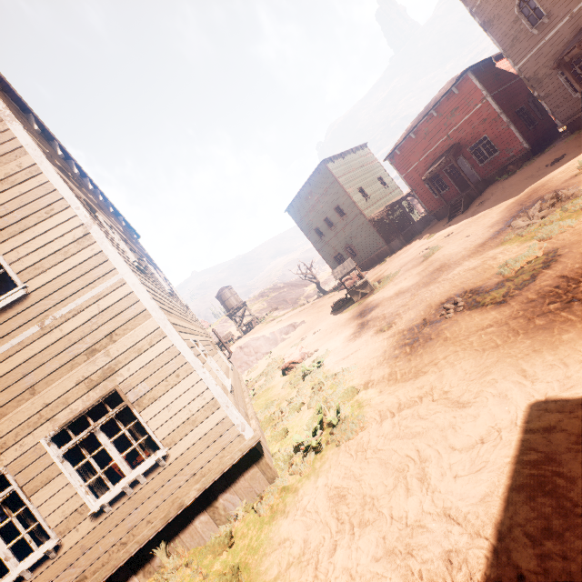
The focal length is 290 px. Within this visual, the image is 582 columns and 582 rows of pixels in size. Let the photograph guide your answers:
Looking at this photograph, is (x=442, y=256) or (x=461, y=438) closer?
(x=461, y=438)

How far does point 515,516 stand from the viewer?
2529 millimetres

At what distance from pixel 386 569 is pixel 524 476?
1609 millimetres

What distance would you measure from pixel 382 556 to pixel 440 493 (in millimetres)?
893

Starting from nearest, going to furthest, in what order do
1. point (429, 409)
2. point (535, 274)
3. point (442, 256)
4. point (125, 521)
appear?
1. point (429, 409)
2. point (125, 521)
3. point (535, 274)
4. point (442, 256)

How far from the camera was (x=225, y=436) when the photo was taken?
18.1 feet

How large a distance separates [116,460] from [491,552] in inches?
218

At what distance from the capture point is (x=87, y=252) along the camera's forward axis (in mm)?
5586

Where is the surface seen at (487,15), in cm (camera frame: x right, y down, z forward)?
(1065, -1492, 1573)

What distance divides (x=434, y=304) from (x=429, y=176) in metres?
16.6

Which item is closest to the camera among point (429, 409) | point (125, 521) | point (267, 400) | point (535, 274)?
point (429, 409)

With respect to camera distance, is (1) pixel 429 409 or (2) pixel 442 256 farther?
(2) pixel 442 256

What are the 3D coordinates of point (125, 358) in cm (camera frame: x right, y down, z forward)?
(-308, 126, 541)

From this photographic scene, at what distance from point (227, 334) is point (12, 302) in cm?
3140

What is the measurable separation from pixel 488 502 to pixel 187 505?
15.5 ft

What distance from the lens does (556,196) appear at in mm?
7801

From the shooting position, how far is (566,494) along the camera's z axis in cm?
242

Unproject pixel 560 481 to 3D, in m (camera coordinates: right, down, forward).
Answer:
(2.33, 1.65, 2.52)

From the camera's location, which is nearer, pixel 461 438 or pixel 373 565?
pixel 373 565

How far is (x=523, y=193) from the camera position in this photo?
12766 mm

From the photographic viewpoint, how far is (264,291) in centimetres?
6212

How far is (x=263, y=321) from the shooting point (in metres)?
36.5

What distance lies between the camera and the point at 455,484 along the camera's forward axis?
3.16 meters
